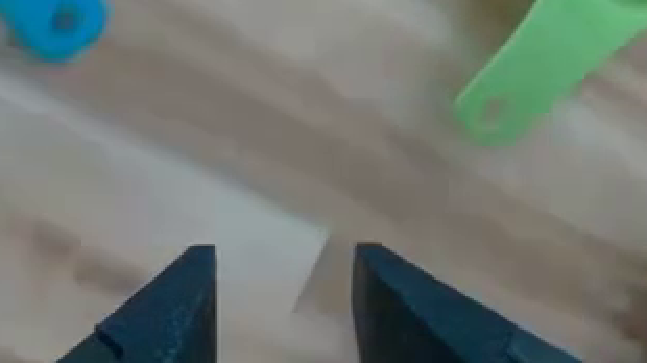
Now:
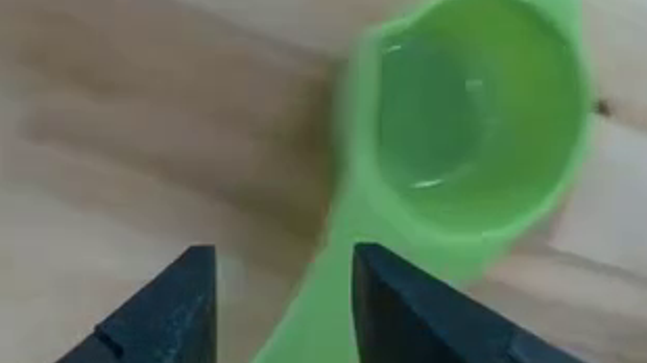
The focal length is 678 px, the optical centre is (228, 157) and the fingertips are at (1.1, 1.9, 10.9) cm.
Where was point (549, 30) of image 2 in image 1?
out of view
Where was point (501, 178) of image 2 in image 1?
out of view
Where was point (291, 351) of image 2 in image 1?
[502, 74]
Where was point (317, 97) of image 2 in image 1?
out of view
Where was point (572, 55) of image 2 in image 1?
out of view
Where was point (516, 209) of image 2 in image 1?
out of view
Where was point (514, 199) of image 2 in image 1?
out of view
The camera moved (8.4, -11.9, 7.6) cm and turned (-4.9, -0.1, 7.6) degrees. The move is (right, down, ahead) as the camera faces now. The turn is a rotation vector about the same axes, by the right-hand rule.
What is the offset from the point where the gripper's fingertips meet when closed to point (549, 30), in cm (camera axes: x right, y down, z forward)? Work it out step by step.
In image 1: out of view, so can't triangulate
Depth ≈ 17.1 cm
Right of the camera = (x − centre x) × depth / focal length = (549 − 228) × 17.1 / 678 = 8.1 cm
Down from the camera = (y − centre y) × depth / focal length = (30 − 157) × 17.1 / 678 = -3.2 cm
Offset = (right, down, depth) − fingertips = (8.1, -3.2, 17.1) − (1.1, 1.9, 10.9) = (7.0, -5.1, 6.2) cm
Would the fingertips close on that exact spot? no
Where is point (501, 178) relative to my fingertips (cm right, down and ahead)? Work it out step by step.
In image 1: out of view, so can't triangulate
Depth ≈ 19.0 cm
Right of the camera = (x − centre x) × depth / focal length = (501 − 228) × 19.0 / 678 = 7.7 cm
Down from the camera = (y − centre y) × depth / focal length = (178 − 157) × 19.0 / 678 = 0.6 cm
Offset = (right, down, depth) − fingertips = (7.7, 0.6, 19.0) − (1.1, 1.9, 10.9) = (6.6, -1.3, 8.1) cm
Would the fingertips close on that exact spot? no
